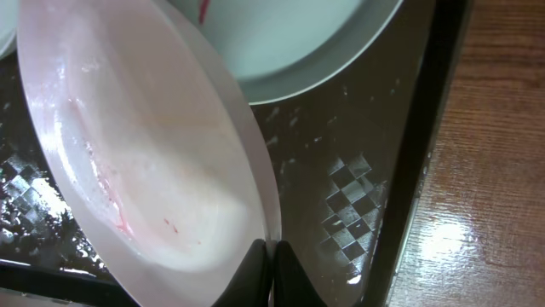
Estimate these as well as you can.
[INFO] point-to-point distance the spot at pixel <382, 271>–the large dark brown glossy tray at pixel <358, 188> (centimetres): 6.3
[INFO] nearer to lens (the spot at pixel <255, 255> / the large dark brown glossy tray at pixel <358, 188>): spot at pixel <255, 255>
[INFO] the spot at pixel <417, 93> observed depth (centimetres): 16.9
